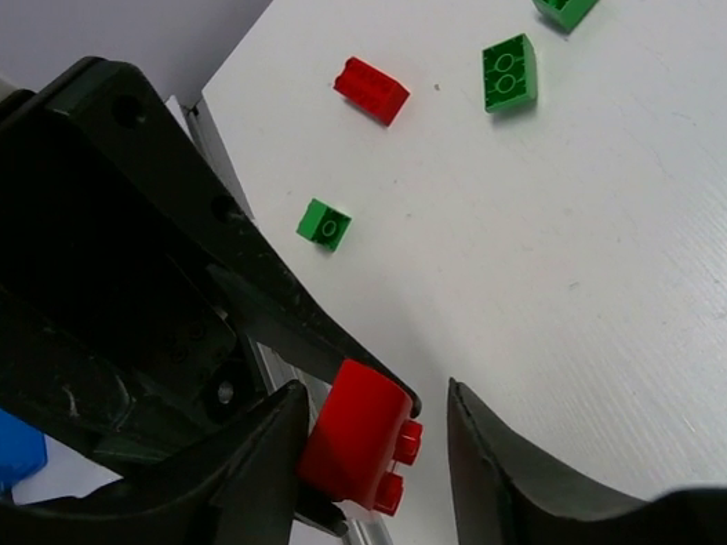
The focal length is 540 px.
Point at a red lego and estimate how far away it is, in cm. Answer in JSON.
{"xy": [364, 435], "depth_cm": 13.7}
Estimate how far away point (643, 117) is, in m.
0.330
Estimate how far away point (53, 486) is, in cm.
66.3
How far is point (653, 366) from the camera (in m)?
0.307
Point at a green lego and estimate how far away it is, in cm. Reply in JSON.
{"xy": [508, 62], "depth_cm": 37.2}
